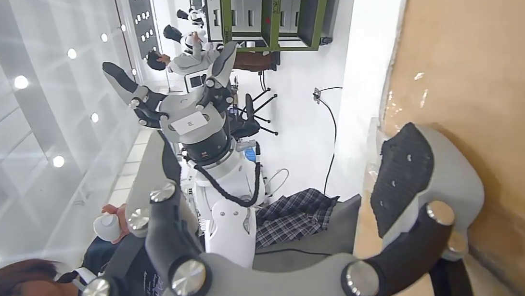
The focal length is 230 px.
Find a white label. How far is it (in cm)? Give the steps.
Position in the image: (195, 121)
Edge pixels: (174, 130), (203, 116)
Apparent size = √((203 - 174)² + (130 - 116)²) = 32 px
Physical size ≈ 4.0 cm
Distance from the camera = focal length · physical size / apparent size = 230 · 4.0 / 32 = 28.8 cm
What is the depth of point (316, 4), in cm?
142.5
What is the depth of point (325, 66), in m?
1.776
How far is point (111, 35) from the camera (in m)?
5.380
